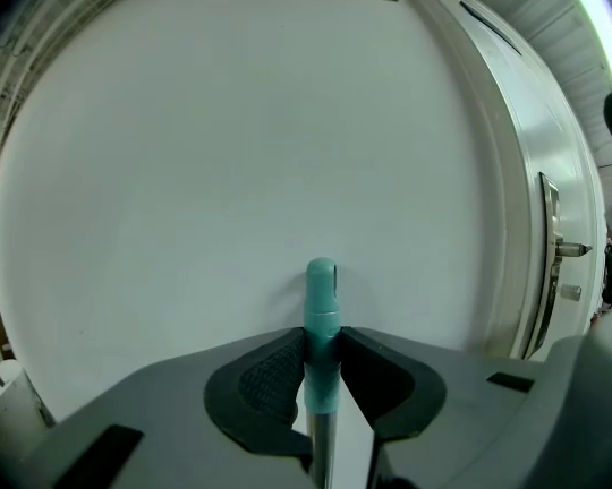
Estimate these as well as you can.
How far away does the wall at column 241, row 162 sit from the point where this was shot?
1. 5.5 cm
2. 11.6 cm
2.
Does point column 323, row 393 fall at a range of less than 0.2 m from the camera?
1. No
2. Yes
2.
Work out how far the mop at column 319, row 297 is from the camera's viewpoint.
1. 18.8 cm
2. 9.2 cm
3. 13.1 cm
2.
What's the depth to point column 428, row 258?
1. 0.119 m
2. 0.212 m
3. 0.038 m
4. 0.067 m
1.
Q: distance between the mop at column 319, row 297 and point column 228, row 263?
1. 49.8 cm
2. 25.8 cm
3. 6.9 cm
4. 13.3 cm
3.
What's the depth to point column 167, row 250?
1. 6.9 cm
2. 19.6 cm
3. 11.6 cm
3.
